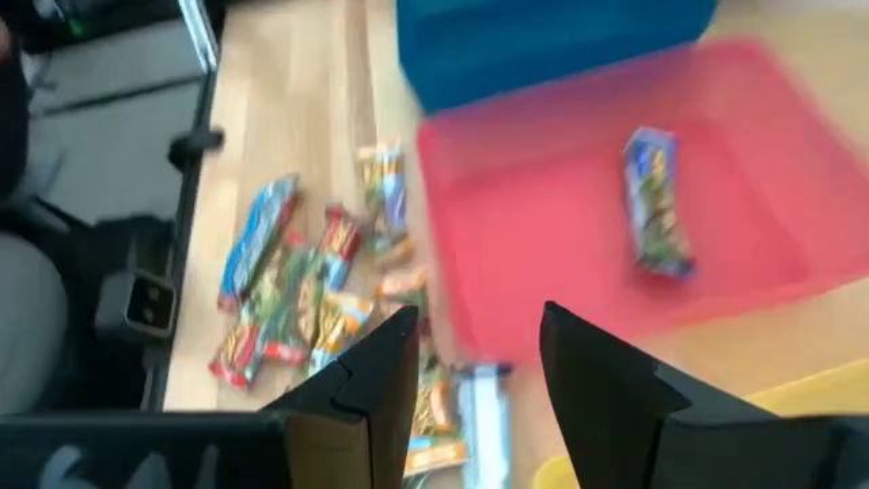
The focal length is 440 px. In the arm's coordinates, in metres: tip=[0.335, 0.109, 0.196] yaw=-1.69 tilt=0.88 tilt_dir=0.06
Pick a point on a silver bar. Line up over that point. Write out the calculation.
Silver bar: pixel (475, 406)
Where the gripper would land: (518, 422)
Error right in the image ≈ -0.025 m
Error up in the image ≈ 0.007 m
Image right, in the arm's axes = (cos(yaw), sin(yaw)) = (cos(-1.69), sin(-1.69)) = (-0.119, -0.993)
Image up, in the arm's axes = (-sin(yaw), cos(yaw)) = (0.993, -0.119)
Move = error right × image right + error up × image up = -0.025 × (-0.119, -0.993) + 0.007 × (0.993, -0.119) = (0.010, 0.024) m
Goal = tip + move = (0.335, 0.109) + (0.010, 0.024) = (0.345, 0.133) m
Distance to move = √(0.010² + 0.024²) = 0.026 m
Already lined up (within 0.02 m)? 0.026 ≥ 0.02, so no
